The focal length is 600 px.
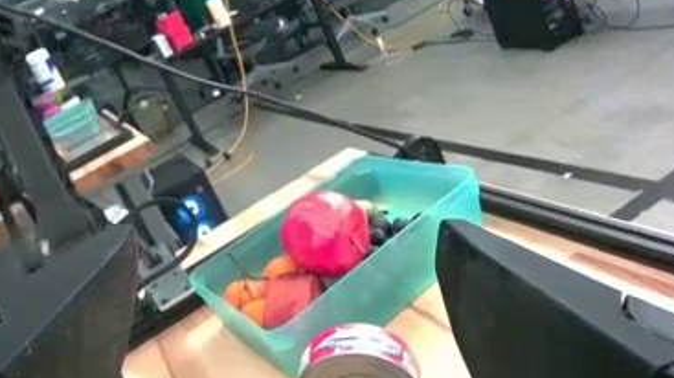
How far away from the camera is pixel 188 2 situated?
4.564 meters

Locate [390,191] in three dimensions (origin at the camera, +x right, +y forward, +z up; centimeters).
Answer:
(5.7, 70.1, -0.2)

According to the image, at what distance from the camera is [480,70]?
11.905ft

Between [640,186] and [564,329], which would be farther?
[640,186]

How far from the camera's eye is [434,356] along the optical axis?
48.4 cm

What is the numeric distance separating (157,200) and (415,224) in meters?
1.882

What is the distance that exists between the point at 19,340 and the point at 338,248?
451 mm

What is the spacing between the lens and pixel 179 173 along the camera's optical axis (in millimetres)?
2489

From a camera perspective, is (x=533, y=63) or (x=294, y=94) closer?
(x=533, y=63)

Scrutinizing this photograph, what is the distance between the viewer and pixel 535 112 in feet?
9.454

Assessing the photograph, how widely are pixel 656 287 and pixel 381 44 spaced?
466.6 centimetres

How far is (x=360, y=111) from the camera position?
383.0 cm

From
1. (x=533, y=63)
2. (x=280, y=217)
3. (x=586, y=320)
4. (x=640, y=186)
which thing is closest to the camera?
(x=586, y=320)

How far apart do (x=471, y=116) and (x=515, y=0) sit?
881 mm

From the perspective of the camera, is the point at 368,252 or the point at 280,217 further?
the point at 280,217

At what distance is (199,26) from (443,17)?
1.997m

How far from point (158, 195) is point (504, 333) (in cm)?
234.9

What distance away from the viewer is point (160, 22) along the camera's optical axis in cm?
415.3

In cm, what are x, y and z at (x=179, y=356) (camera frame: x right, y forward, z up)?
(-16.5, 61.5, -17.5)

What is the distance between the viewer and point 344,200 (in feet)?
1.717

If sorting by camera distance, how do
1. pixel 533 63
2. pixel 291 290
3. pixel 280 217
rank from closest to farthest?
pixel 291 290 < pixel 280 217 < pixel 533 63

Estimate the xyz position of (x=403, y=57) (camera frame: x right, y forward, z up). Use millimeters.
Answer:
(472, 4500, 977)

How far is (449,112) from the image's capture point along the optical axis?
10.762 ft
